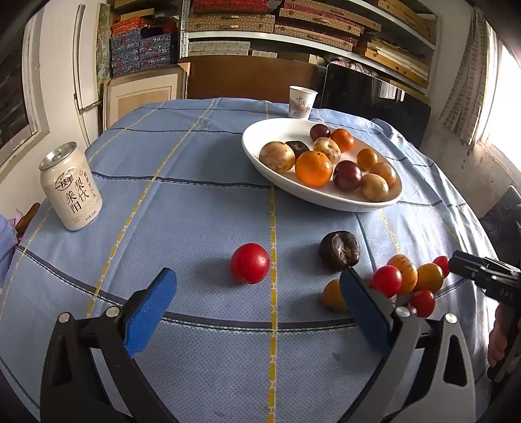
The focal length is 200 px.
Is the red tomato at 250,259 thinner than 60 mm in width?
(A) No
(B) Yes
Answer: B
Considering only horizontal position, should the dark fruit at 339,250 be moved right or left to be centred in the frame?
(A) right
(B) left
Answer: B
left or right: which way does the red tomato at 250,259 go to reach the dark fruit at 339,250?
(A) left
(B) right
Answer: B
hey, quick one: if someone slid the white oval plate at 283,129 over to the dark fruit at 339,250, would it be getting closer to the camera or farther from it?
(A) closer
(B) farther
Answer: A
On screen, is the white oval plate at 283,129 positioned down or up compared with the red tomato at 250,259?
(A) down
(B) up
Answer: B
